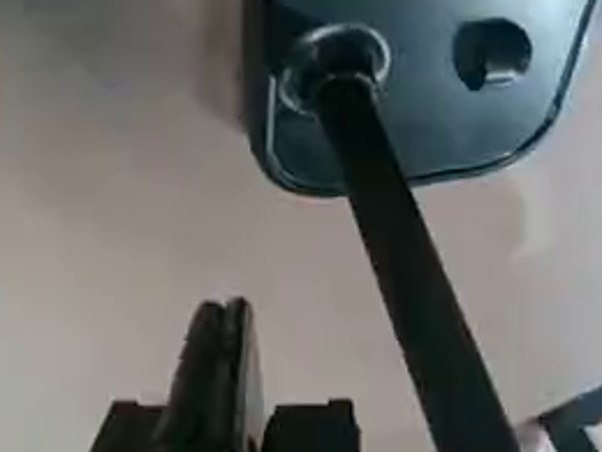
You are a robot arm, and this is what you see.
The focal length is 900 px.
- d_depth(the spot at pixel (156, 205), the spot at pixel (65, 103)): 5.5 cm
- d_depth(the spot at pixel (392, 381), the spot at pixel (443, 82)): 23.0 cm
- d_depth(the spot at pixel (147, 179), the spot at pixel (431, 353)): 12.1 cm
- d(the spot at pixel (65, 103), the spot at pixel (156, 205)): 6.8 cm
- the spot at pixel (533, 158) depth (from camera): 39.5 cm
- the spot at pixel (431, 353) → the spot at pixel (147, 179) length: 16.0 cm
